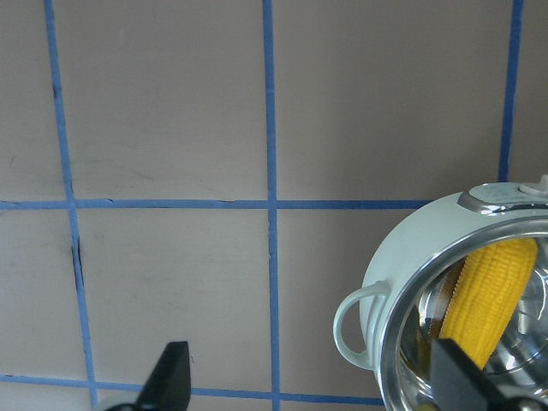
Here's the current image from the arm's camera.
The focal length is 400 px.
Of the surface at (x=446, y=207) and the surface at (x=246, y=161), the shallower in depth is the surface at (x=446, y=207).
The front-to-back separation from the surface at (x=503, y=72) back to the surface at (x=107, y=152) is 6 cm.
The range from the camera to the surface at (x=84, y=366) is 51 cm.
From where the picture was taken, the surface at (x=226, y=158) is about 44 cm away.
Along the camera's viewing axis, the surface at (x=229, y=71) is 42 cm out.
Taking depth into account, the surface at (x=107, y=152) and the surface at (x=446, y=207) are 36 cm apart.
Measured in 3D, the distance from the surface at (x=226, y=158) to the surface at (x=503, y=72) is 30 cm.
